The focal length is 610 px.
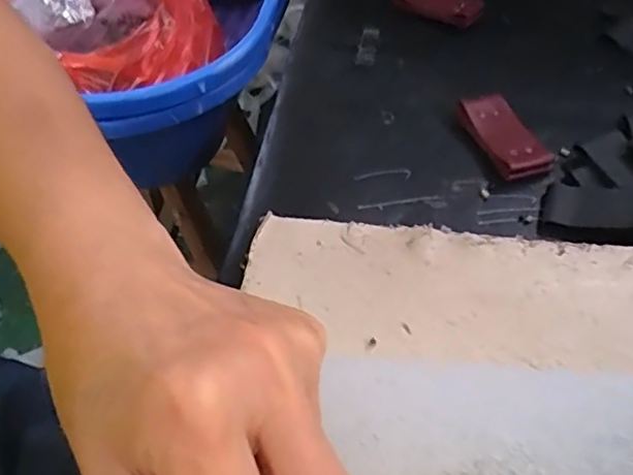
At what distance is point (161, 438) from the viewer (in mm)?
142

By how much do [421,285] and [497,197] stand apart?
3.72 inches

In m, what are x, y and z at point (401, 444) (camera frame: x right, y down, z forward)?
(0.028, 0.069, 0.204)

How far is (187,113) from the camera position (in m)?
0.462

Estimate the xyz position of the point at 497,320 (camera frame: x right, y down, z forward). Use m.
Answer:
(0.076, 0.035, 0.257)

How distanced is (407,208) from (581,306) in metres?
0.107

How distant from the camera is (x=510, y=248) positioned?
0.929ft

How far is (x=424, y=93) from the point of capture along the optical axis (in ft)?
1.304

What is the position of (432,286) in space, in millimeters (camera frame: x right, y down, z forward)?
(51, 22, 269)

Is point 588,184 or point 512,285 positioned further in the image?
point 588,184

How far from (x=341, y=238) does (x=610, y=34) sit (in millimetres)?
274

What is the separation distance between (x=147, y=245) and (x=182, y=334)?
5.3cm

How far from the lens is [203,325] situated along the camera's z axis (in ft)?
0.535

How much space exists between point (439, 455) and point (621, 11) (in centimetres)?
37.8

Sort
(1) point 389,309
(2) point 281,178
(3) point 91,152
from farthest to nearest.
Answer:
1. (2) point 281,178
2. (1) point 389,309
3. (3) point 91,152

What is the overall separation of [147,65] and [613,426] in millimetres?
430

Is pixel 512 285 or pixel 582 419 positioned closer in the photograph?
pixel 582 419

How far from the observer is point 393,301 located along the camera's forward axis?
0.874 ft

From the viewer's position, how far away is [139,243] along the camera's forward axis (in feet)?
0.665

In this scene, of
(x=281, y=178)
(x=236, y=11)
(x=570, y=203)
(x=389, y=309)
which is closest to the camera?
(x=389, y=309)

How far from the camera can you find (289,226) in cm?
29.2

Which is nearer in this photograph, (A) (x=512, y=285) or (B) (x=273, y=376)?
(B) (x=273, y=376)

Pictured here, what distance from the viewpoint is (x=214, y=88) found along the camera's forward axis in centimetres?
45.1
